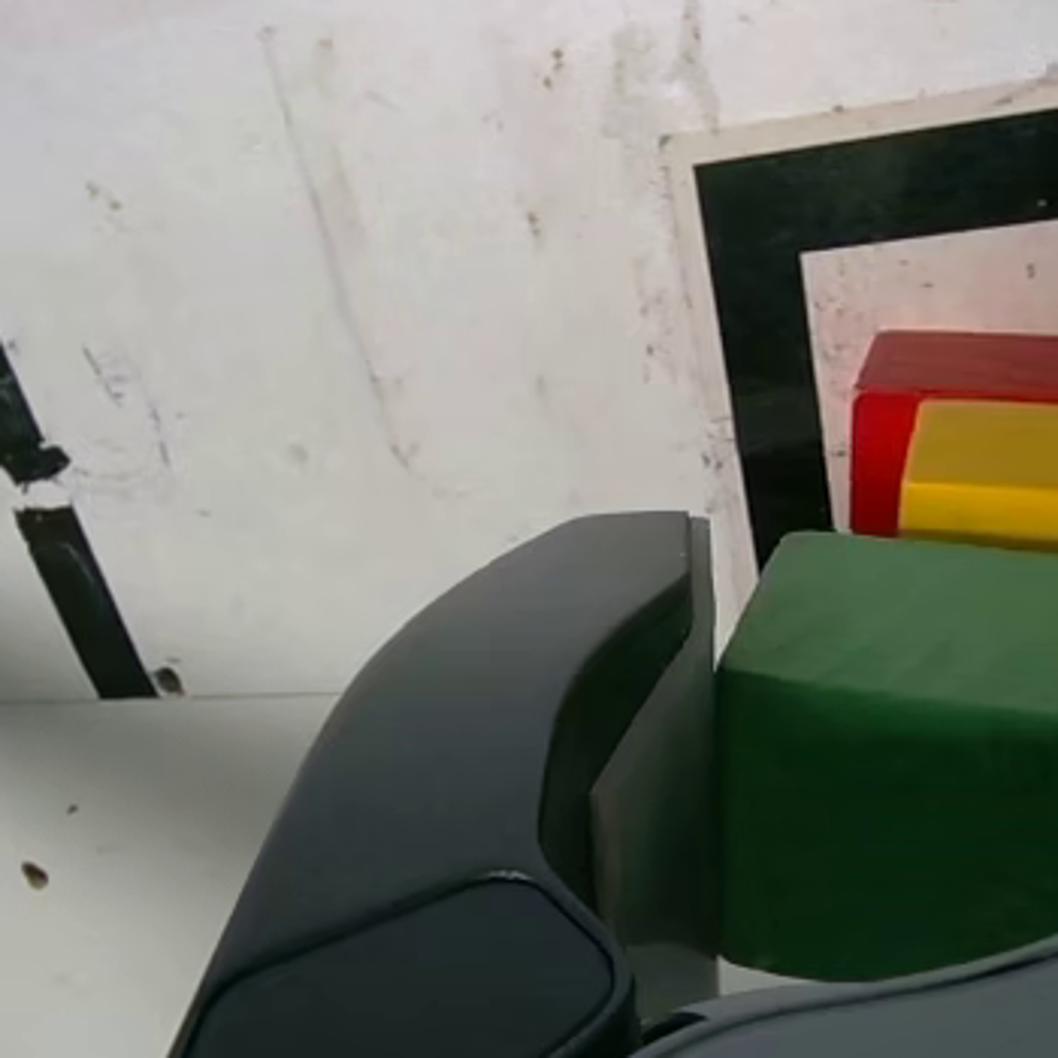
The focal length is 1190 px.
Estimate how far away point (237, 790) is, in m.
0.325
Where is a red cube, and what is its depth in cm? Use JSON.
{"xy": [908, 370], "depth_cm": 19.6}
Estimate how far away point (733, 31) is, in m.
0.202
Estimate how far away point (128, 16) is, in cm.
22.6
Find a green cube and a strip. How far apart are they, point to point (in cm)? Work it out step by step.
Green cube: pixel (920, 772), depth ~ 11.1 cm
Strip: pixel (55, 536), depth ~ 29.5 cm
Offset across the image ~ 18.4 cm
Depth offset = 29.5 - 11.1 = 18.4 cm
Total distance = sqrt(offset across the image**2 + depth offset**2) = sqrt(18.4**2 + 18.4**2) = 26.0 cm
